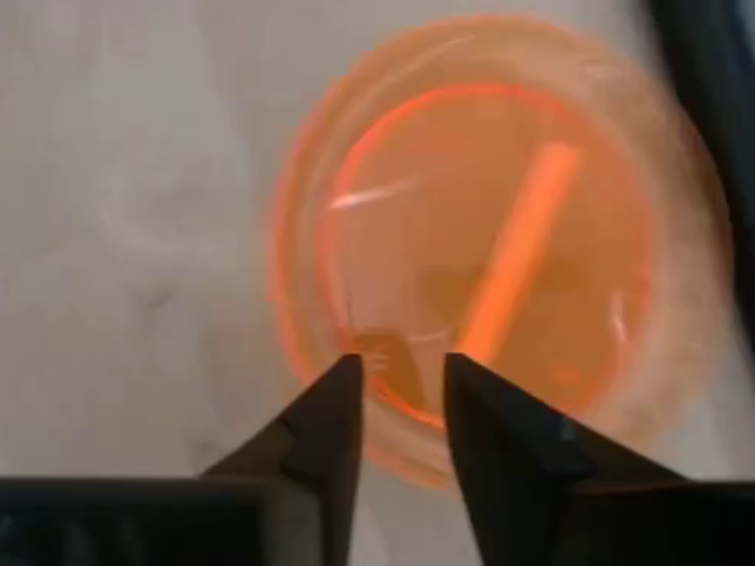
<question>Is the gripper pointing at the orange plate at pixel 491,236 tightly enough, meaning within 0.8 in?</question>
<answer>no</answer>
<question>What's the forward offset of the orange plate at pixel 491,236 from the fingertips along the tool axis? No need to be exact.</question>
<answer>6 cm</answer>
